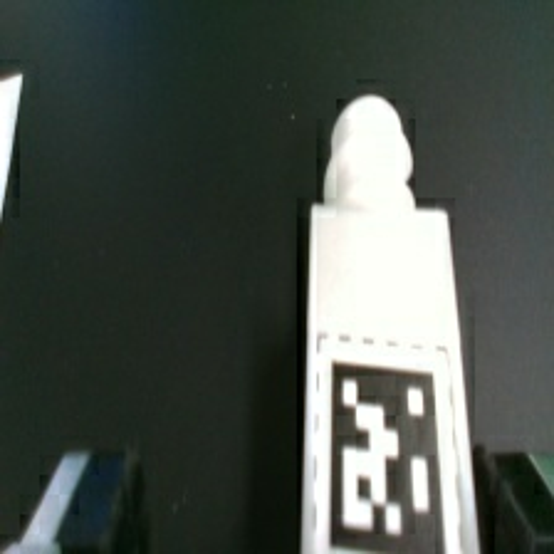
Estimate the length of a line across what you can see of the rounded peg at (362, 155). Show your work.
Actual size ≈ 2.1 cm
Endpoints: (332, 155), (411, 155)
Size in the image = 411 - 332 = 79 px
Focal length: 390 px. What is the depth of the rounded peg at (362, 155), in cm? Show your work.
Distance = focal length × actual size / size in the image = 390 × 2.1 / 79 = 10.4 cm
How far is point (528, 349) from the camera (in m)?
0.108
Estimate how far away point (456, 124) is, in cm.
13.6
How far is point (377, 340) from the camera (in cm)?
7.8
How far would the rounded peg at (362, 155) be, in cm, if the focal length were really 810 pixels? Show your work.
Distance = focal length × actual size / size in the image = 810 × 2.1 / 79 = 21.5 cm
